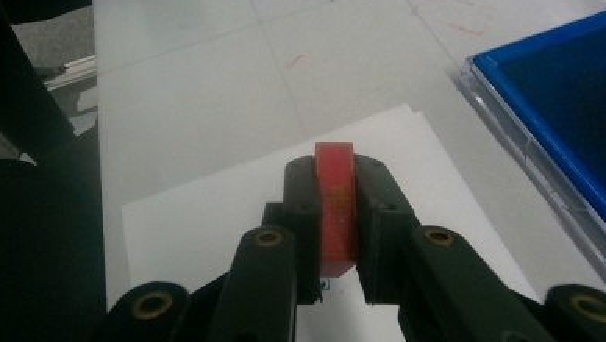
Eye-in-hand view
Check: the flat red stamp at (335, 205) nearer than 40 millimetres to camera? no
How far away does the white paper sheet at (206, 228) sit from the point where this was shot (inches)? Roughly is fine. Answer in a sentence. Relative to the camera, the white paper sheet at (206, 228) sits at a depth of 6 inches.
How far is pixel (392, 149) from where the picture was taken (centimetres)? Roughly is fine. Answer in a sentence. In this image, the depth of pixel (392, 149) is roughly 16 centimetres.
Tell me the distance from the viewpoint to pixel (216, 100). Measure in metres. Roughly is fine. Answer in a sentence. From the lens, pixel (216, 100) is about 0.19 metres away.
